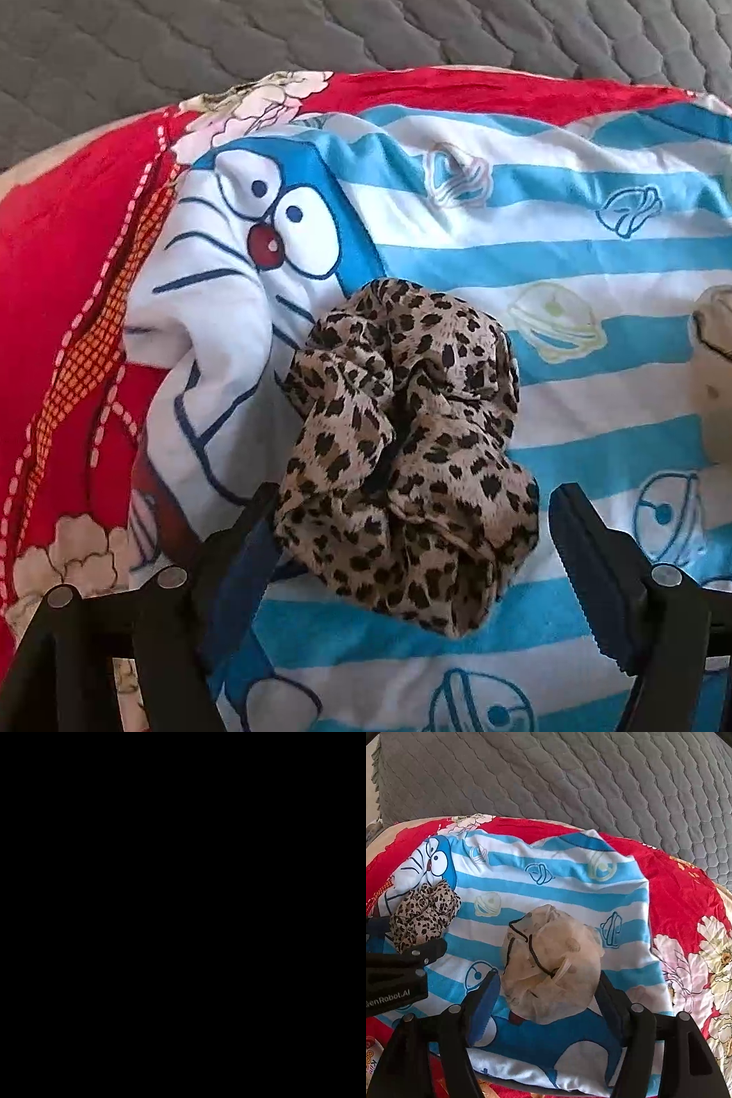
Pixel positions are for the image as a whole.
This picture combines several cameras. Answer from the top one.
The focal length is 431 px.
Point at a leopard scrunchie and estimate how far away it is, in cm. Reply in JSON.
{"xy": [410, 449], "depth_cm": 11.4}
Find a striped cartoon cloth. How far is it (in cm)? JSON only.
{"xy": [605, 248], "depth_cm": 18.0}
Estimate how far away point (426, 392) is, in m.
0.124
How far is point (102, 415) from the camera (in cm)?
13.7
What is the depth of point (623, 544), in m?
0.083
